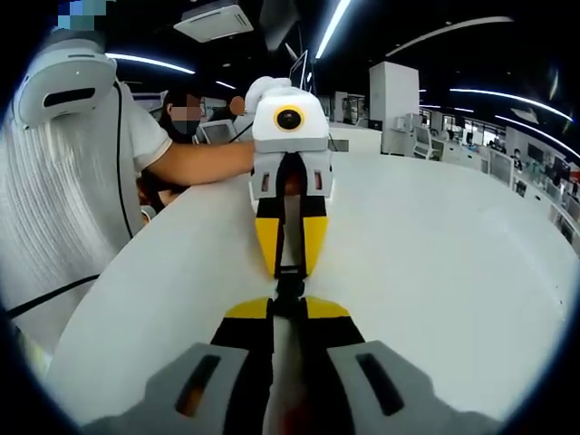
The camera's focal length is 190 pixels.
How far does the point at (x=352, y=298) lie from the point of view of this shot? 13.1 cm from the camera.
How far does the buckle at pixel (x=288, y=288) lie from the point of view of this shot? 13.6 cm from the camera.
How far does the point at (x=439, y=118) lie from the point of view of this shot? 370.1 cm from the camera.
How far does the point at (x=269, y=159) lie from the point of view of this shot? 18.6 cm from the camera.
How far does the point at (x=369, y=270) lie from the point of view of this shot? 15.6 cm from the camera.
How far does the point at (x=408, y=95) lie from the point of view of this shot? 311.7 cm from the camera.
